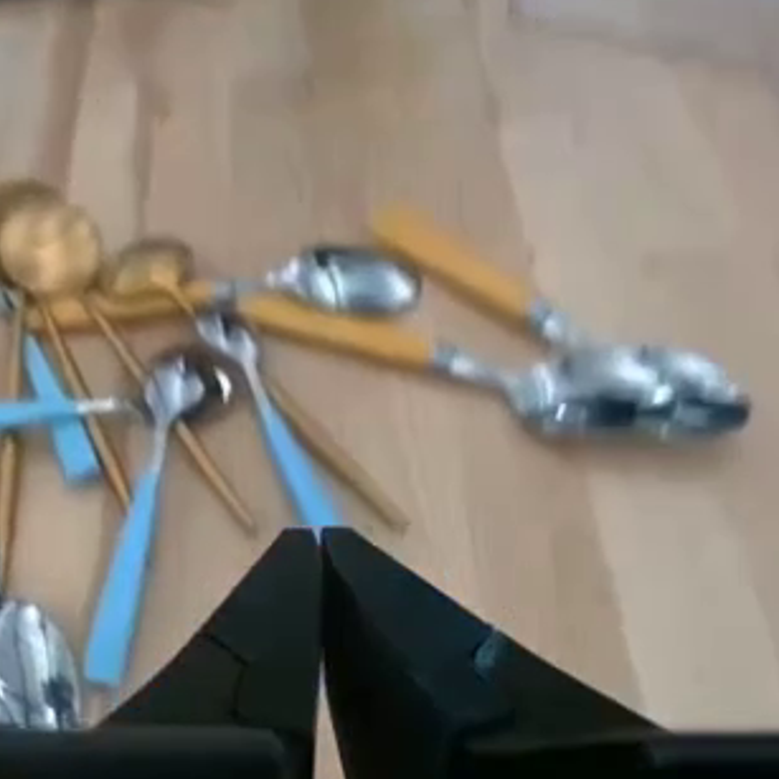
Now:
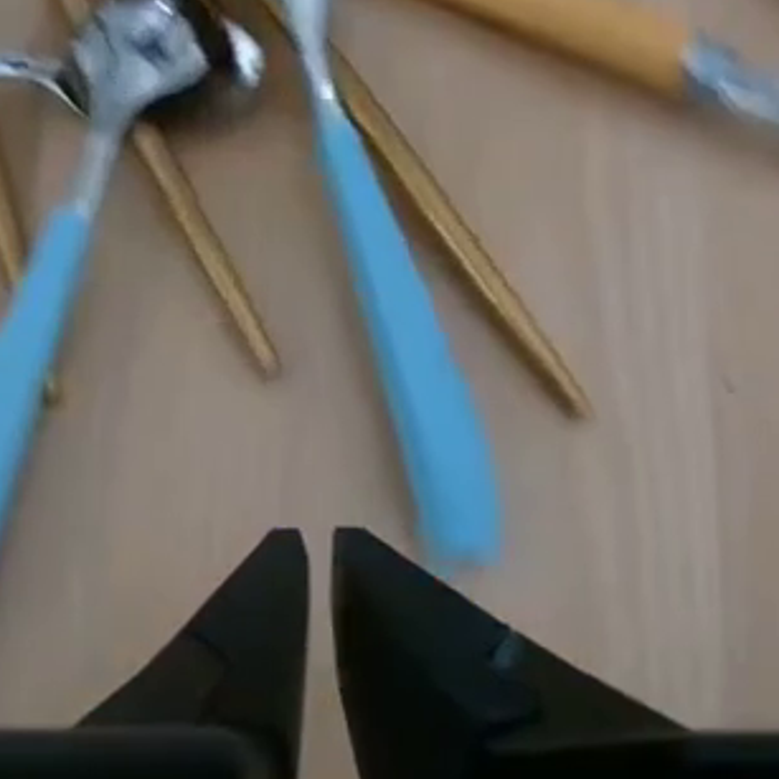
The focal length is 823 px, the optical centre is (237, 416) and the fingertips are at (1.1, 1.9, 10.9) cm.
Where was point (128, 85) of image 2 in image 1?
[169, 405]
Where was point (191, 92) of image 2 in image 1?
[199, 404]
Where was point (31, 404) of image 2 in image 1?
[142, 564]
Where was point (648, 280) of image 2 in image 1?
[429, 461]
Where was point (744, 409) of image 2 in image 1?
[483, 515]
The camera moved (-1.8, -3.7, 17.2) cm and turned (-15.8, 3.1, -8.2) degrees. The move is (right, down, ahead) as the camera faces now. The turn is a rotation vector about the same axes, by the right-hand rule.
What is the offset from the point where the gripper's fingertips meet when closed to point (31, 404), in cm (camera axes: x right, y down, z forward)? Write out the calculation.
In image 1: (142, 564)
Lens distortion: small
Without the rotation = (142, 564) rotated by (15.8, -3.1, 8.2) degrees = (94, 318)
Shift in y = 318 - 404 = -86 px
Pixels from centre = 318 - 416 = -98 px
Depth = (focal length * move down - pixels from centre * move ahead) / shift = (823 * (-3.7) - (-98) * 17.2) / (-86) = (-3045.1 - (-1685.6)) / (-86) = -1359.5 / (-86) = 15.8 cm
Right of the camera = (x - centre x) * depth / focal length = (31 - 237) * 15.8 / 823 = -4.0 cm
Down from the camera = (y - centre y) * depth / focal length = (404 - 416) * 15.8 / 823 = -0.2 cm
Offset = (right, down, depth) - fingertips = (-4.0, -0.2, 15.8) - (1.1, 1.9, 10.9) = (-5.1, -2.1, 4.9) cm
Between the fingers? no
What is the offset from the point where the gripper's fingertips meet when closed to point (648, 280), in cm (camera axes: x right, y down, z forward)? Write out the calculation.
In image 1: (429, 461)
Lens distortion: small
Without the rotation = (429, 461) rotated by (15.8, -3.1, 8.2) degrees = (394, 257)
Shift in x = 394 - 648 = -254 px
Pixels from centre = 394 - 237 = 157 px
Depth = (focal length * move right - pixels from centre * move ahead) / shift = (823 * (-1.8) - 157 * 17.2) / (-254) = (-1481.4 - 2700.4) / (-254) = -4181.8 / (-254) = 16.5 cm
Right of the camera = (x - centre x) * depth / focal length = (648 - 237) * 16.5 / 823 = 8.2 cm
Down from the camera = (y - centre y) * depth / focal length = (280 - 416) * 16.5 / 823 = -2.7 cm
Offset = (right, down, depth) - fingertips = (8.2, -2.7, 16.5) - (1.1, 1.9, 10.9) = (7.1, -4.6, 5.6) cm
Between the fingers? no
